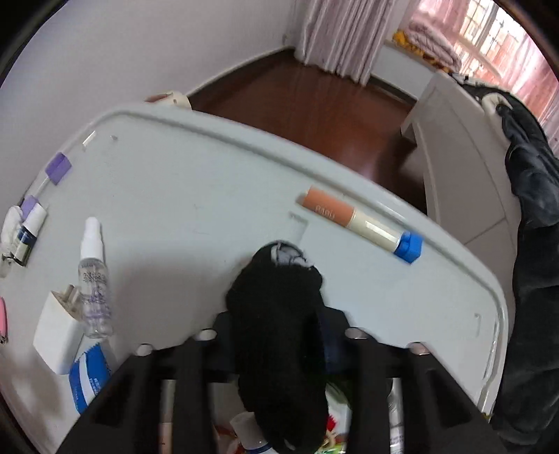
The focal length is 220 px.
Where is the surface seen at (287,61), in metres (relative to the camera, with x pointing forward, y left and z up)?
(1.186, -0.043, 1.348)

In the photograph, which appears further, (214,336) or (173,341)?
(173,341)

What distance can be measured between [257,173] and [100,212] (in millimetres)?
142

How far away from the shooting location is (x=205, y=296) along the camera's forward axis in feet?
0.414

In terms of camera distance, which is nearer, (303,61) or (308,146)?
(308,146)

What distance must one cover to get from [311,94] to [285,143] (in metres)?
1.119

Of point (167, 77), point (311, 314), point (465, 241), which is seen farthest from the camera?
point (167, 77)

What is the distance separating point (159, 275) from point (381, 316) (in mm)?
158

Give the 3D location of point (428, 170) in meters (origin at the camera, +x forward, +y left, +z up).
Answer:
(0.616, -0.534, 0.260)

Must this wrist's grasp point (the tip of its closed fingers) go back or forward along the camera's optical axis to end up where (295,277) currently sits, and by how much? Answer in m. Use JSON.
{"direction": "back", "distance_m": 0.038}

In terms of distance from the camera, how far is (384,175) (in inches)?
31.84

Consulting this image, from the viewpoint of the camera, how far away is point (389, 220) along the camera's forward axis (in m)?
0.168

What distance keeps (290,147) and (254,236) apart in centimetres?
9.2

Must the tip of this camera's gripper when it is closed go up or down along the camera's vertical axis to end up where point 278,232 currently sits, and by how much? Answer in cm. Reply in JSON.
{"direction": "up", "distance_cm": 4.4}

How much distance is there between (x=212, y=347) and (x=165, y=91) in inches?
32.08

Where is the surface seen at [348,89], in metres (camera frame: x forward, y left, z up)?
(1.135, -0.457, 1.036)

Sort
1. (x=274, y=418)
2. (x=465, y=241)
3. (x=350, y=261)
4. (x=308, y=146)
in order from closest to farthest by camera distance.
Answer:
(x=274, y=418), (x=350, y=261), (x=465, y=241), (x=308, y=146)

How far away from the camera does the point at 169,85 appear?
52.2 centimetres

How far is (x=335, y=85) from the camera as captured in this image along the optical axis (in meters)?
1.125

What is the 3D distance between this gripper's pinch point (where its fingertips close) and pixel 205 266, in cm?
5.5

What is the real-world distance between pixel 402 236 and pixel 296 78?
4.554ft

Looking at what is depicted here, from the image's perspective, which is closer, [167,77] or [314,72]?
[167,77]

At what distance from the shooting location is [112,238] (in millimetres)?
127

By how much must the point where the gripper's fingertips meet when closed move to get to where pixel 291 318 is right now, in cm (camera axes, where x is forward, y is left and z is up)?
(-5.0, -0.3, 0.7)

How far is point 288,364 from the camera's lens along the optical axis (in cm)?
6.7

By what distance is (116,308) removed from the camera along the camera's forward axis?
109 millimetres

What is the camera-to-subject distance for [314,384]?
66 mm
